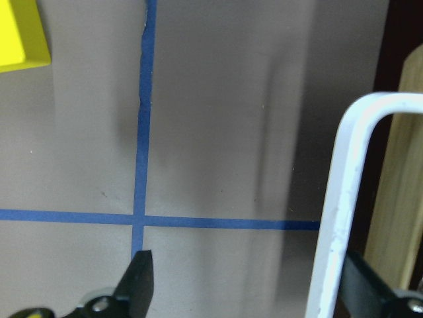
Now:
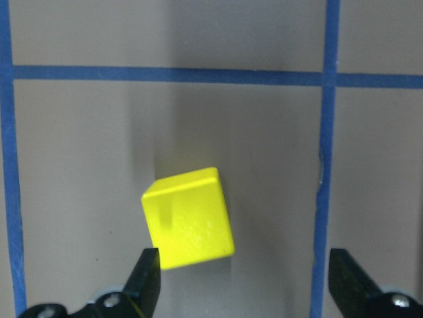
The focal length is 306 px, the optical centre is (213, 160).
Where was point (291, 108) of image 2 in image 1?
out of view
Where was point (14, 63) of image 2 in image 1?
out of view
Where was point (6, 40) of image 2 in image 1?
out of view
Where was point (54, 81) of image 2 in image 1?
out of view
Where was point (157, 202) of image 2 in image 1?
out of view
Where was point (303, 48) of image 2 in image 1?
out of view
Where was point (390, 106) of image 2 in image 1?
out of view
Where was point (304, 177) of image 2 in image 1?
[129, 19]
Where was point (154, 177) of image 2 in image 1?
out of view
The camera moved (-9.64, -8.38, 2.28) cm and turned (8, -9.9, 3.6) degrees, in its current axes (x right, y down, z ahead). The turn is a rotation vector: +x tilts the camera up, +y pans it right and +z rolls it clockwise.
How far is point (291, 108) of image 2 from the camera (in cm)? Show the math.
In image 1: out of view, so can't triangulate
Estimated depth ≈ 22.5 cm
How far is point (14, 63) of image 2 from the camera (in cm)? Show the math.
In image 1: out of view, so can't triangulate
Estimated depth ≈ 21.8 cm
